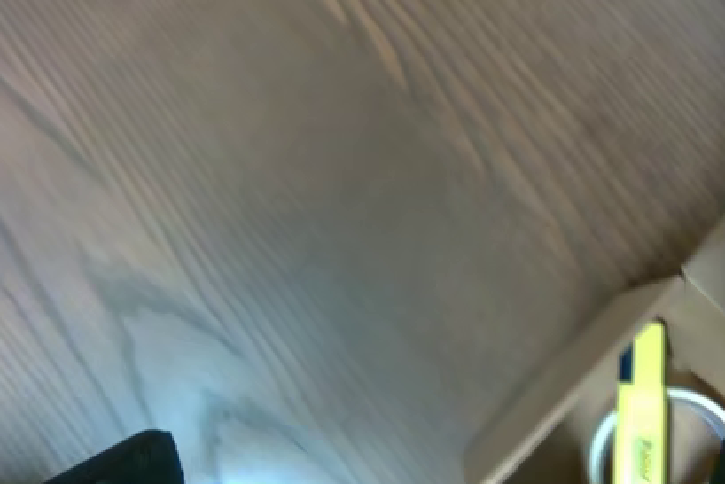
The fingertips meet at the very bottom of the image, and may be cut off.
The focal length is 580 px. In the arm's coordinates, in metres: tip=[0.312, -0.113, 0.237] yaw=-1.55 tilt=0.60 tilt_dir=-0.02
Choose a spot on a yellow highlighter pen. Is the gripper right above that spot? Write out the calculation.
Yellow highlighter pen: at (639, 438)
Going straight down, the gripper lands at: (426, 379)
Error right in the image: about 0.110 m
Error up in the image: about -0.026 m
Image right, in the arm's axes = (cos(yaw), sin(yaw)) = (cos(-1.55), sin(-1.55)) = (0.021, -1.000)
Image up, in the arm's axes = (-sin(yaw), cos(yaw)) = (1.000, 0.021)
Move = error right * image right + error up * image up = 0.110 * (0.021, -1.000) + (-0.026) * (1.000, 0.021) = (-0.024, -0.111) m
Target = tip + move = (0.312, -0.113) + (-0.024, -0.111) = (0.288, -0.224) m
Length of the move = sqrt((-0.024)^2 + (-0.111)^2) = 0.114 m
Lined up (within 0.02 m)? 0.114 >= 0.02, so no
